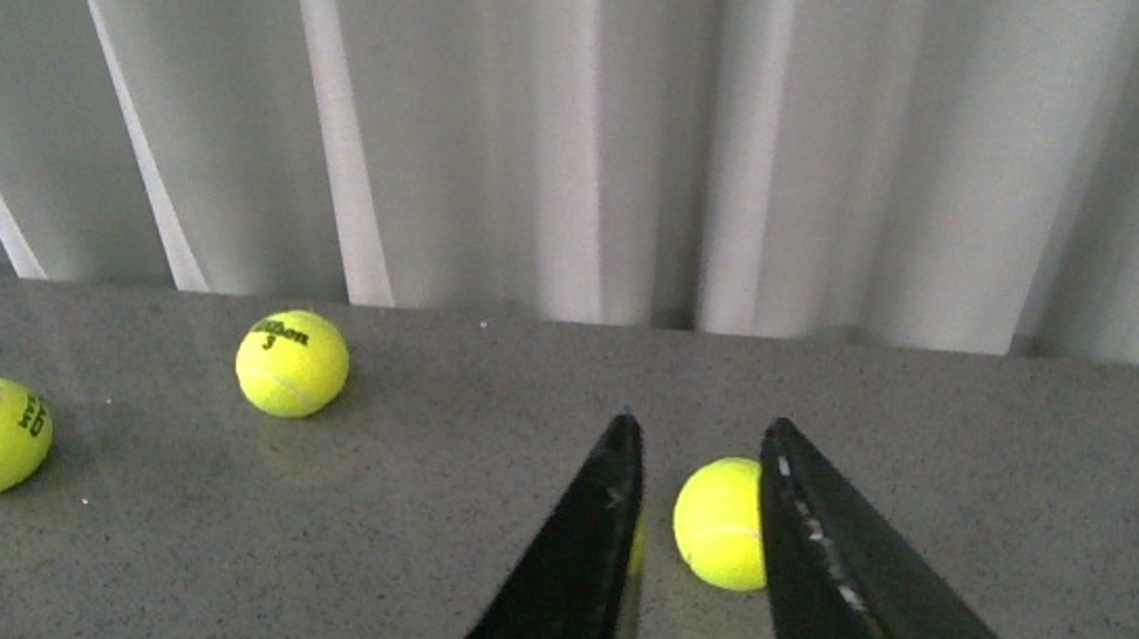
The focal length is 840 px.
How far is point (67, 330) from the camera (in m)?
0.627
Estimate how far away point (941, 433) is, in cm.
56.2
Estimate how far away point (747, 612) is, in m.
0.437
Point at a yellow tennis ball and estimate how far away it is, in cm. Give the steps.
Position in the image: (719, 523)
Endpoints: (714, 463), (721, 588)
Size in pixels = √((721 − 714)² + (588 − 463)²) = 125 px
Real size ≈ 6.4 cm
Distance from the camera = focal length × real size ÷ size in pixels = 840 × 6.4 ÷ 125 = 43.0 cm
